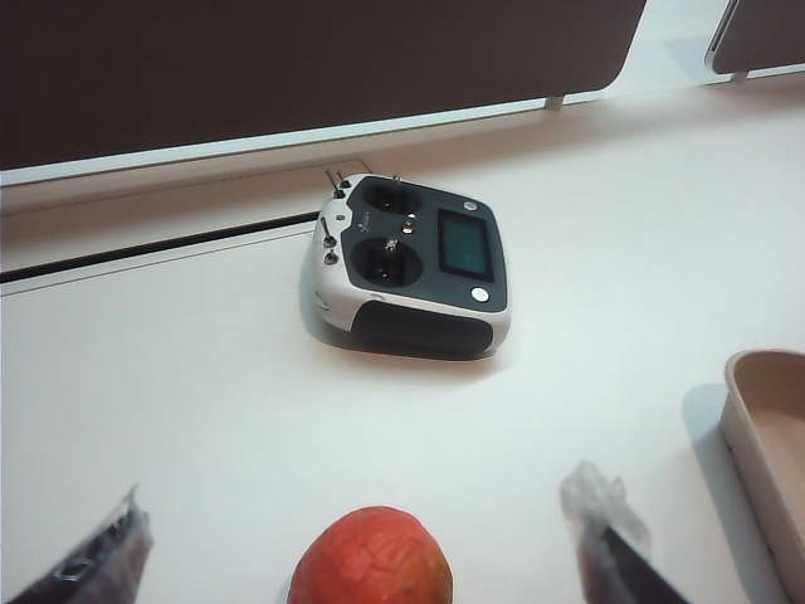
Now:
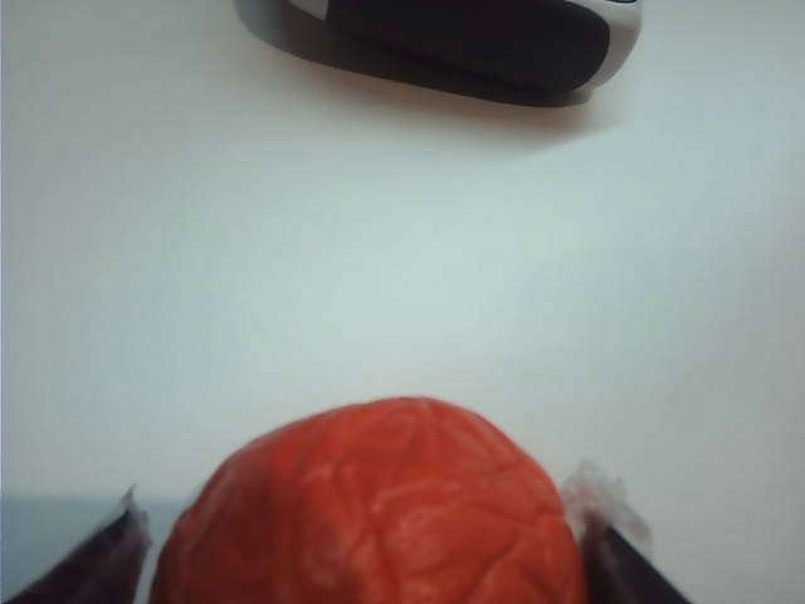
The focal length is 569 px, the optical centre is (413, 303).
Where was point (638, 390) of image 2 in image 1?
[515, 518]
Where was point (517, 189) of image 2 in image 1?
[452, 410]
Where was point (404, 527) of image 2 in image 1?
[376, 548]
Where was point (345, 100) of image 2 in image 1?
[359, 368]
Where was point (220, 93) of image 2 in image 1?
[296, 372]
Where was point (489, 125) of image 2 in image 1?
[437, 374]
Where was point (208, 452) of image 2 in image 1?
[298, 556]
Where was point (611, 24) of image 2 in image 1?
[492, 323]
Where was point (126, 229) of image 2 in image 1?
[255, 449]
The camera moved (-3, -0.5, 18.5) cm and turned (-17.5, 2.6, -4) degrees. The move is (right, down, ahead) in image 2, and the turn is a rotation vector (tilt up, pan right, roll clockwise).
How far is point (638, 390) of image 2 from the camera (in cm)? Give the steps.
Same point in image 1: (515, 518)
Lens distortion: small
With the camera's turn undone = (515, 518) rotated by (17.5, -2.6, 4) degrees = (474, 339)
Parallax in x = 474 - 638 = -164 px
Pixels from centre = 474 - 413 = 61 px
Depth = (focal length * move right - pixels from centre * move ahead) / parallax = (569 * (-3) - 61 * 18.5) / (-164) = (-1707 - 1128.5) / (-164) = -2835.5 / (-164) = 17.3 cm
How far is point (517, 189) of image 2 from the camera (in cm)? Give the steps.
Same point in image 1: (452, 410)
Lens distortion: small
With the camera's turn undone = (452, 410) rotated by (17.5, -2.6, 4) degrees = (424, 236)
Parallax in x = 424 - 517 = -93 px
Pixels from centre = 424 - 413 = 11 px
Depth = (focal length * move right - pixels from centre * move ahead) / parallax = (569 * (-3) - 11 * 18.5) / (-93) = (-1707 - 203.5) / (-93) = -1910.5 / (-93) = 20.5 cm
